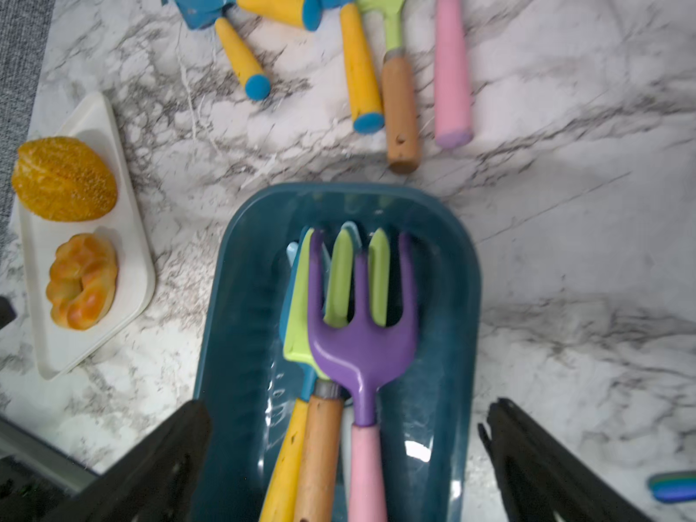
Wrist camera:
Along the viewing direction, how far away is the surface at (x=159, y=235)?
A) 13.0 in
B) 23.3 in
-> A) 13.0 in
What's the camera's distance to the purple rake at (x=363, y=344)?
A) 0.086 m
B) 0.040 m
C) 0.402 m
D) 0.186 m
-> D) 0.186 m
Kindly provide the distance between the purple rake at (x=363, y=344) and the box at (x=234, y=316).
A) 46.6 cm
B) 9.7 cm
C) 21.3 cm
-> B) 9.7 cm
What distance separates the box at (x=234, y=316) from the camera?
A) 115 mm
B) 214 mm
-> B) 214 mm
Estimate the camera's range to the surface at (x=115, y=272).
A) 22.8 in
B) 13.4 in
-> B) 13.4 in
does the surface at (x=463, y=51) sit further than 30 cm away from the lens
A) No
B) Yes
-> A) No
